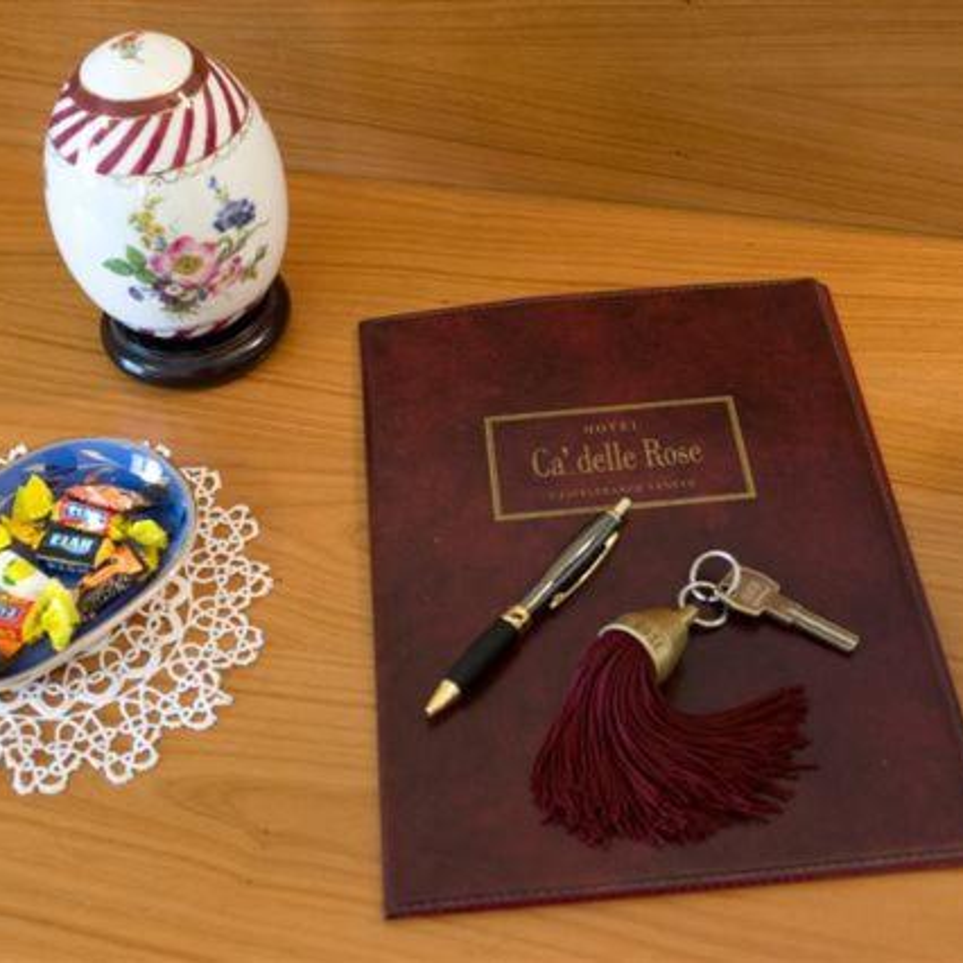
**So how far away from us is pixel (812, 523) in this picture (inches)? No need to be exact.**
34 in

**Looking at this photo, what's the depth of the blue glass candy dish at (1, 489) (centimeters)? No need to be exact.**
91 cm

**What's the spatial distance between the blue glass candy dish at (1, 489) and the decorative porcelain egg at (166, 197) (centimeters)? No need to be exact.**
15 cm

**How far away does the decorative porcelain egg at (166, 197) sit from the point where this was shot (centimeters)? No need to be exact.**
86 cm

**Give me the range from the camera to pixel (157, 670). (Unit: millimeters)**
852 mm

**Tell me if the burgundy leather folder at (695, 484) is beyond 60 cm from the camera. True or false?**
true

